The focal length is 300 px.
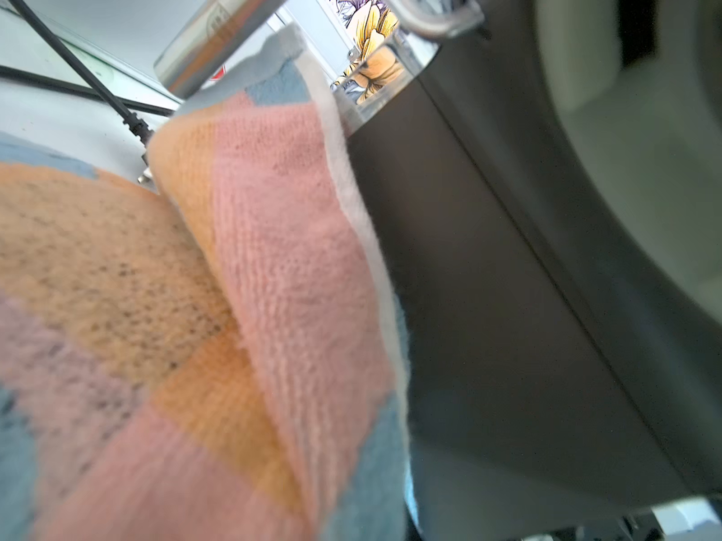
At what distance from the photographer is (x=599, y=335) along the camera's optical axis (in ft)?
0.260

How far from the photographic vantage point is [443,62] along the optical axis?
0.288 ft

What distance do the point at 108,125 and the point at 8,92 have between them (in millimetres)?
46

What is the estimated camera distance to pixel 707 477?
0.073 metres

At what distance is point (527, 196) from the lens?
0.083m

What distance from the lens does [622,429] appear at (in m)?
0.079

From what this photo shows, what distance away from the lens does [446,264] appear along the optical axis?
9.5cm

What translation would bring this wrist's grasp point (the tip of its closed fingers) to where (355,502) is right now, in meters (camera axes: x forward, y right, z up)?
(-0.044, 0.000, 0.011)

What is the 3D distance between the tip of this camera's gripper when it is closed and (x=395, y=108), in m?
0.099

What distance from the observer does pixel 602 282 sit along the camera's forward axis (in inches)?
3.02

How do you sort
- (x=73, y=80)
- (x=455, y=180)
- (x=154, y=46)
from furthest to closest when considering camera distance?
(x=154, y=46) → (x=73, y=80) → (x=455, y=180)

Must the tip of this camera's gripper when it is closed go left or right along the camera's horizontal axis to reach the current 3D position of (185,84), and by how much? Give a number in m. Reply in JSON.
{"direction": "left", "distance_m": 0.061}

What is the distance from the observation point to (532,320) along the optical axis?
8.6 centimetres

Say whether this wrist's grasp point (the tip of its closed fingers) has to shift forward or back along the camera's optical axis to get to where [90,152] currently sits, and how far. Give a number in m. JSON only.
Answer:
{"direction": "forward", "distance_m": 0.080}

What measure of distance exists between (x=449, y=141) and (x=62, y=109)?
22.7 centimetres

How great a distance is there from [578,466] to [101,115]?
295 millimetres

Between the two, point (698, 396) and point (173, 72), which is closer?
point (698, 396)

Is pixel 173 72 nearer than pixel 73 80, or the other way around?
pixel 173 72

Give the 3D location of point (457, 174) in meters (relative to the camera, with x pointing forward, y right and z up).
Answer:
(0.092, 0.029, 0.027)

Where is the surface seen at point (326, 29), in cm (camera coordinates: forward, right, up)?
(29.5, -3.5, 22.5)

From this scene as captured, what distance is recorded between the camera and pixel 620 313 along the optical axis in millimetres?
76

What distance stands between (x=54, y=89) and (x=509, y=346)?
271 mm

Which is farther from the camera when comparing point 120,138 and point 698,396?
point 120,138

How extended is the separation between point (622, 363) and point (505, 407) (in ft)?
0.102

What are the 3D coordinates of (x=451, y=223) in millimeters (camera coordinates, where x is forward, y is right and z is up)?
(94, 28, 14)

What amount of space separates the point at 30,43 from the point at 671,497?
349 millimetres

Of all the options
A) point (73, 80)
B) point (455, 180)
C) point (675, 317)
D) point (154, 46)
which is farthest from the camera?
point (154, 46)
